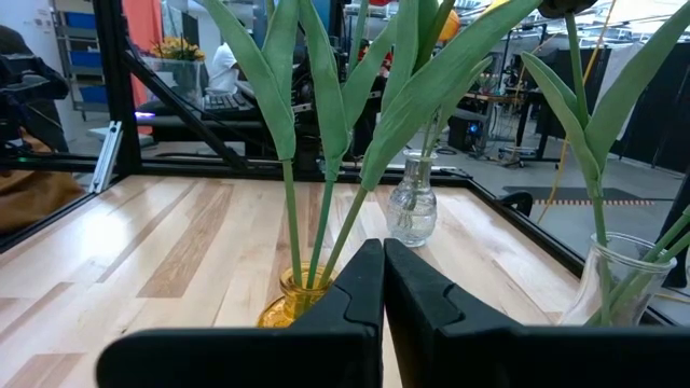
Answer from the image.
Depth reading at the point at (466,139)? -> 190.4 inches.
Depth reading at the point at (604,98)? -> 8.0 inches.
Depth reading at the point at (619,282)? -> 8.9 inches.
